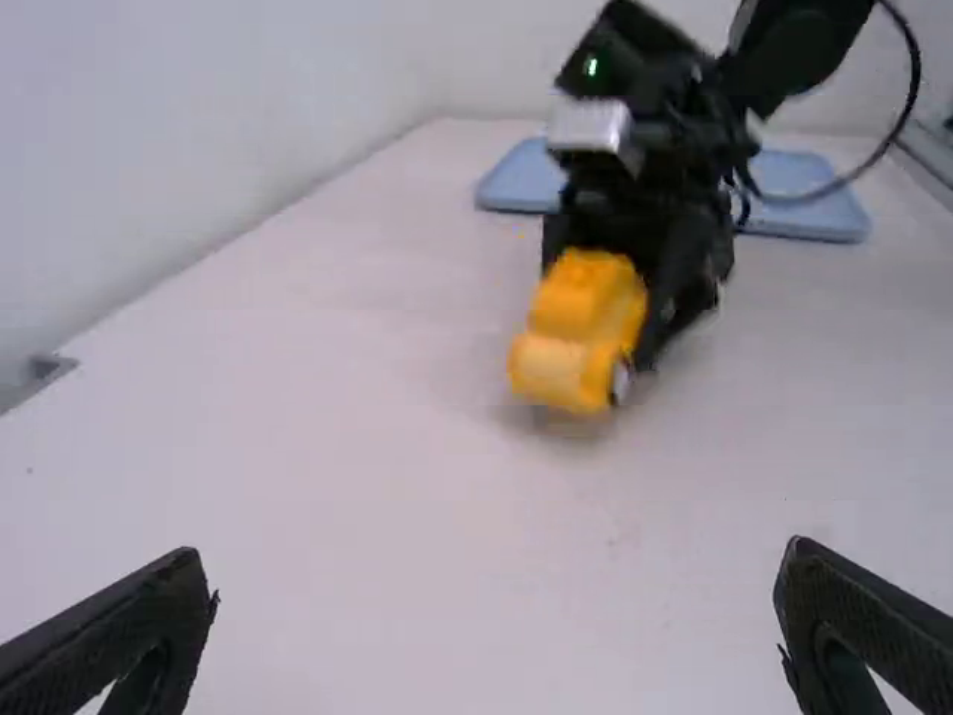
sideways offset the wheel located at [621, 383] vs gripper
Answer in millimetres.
Looks like 65 millimetres to the right.
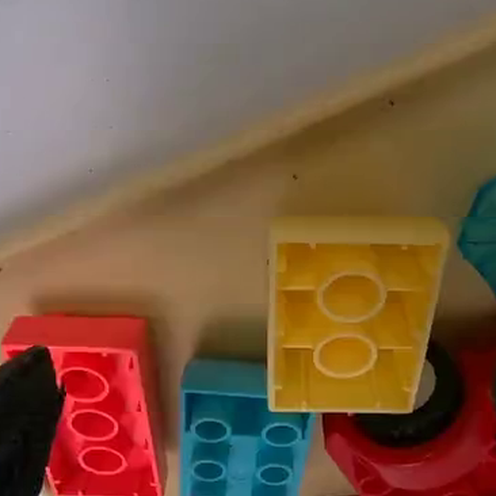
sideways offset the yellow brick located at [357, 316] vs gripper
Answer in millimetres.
Looks like 16 millimetres to the right.
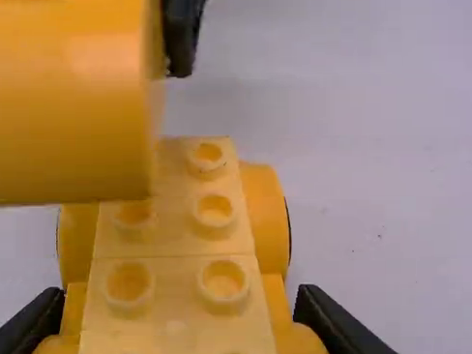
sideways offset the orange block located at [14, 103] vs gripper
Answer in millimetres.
Looks like 19 millimetres to the left.
